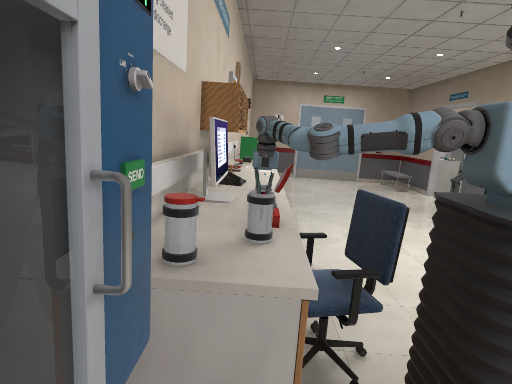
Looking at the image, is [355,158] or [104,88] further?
[355,158]

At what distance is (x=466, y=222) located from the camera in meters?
0.80

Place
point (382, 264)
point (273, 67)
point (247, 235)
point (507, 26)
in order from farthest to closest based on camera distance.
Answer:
point (273, 67)
point (507, 26)
point (382, 264)
point (247, 235)

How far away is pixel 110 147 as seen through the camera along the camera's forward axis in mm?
393

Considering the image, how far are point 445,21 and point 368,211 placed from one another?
3609 millimetres

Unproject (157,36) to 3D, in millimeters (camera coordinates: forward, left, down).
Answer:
(1251, 378, -596)

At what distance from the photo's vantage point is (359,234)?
1.90m

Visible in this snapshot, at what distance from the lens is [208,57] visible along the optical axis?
2.35 metres

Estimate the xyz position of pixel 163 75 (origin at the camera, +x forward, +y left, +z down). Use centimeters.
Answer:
(136.9, 38.8, -48.9)

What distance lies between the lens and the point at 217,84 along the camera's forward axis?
7.113 feet

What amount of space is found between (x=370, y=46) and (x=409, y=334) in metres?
4.73

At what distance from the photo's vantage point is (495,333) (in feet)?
2.31

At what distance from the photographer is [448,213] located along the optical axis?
87.8cm

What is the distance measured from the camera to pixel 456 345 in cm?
81.1

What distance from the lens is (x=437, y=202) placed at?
92.9cm

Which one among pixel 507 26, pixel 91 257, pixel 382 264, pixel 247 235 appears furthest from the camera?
pixel 507 26

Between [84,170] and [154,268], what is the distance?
585 mm

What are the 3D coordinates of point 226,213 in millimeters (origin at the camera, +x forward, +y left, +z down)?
(1481, 134, 98)

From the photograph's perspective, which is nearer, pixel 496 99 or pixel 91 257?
pixel 91 257

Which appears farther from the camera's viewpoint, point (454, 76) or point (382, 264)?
point (454, 76)

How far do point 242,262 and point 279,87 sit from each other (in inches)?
361.50

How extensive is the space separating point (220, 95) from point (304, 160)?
25.758 ft

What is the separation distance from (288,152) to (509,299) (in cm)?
925.0
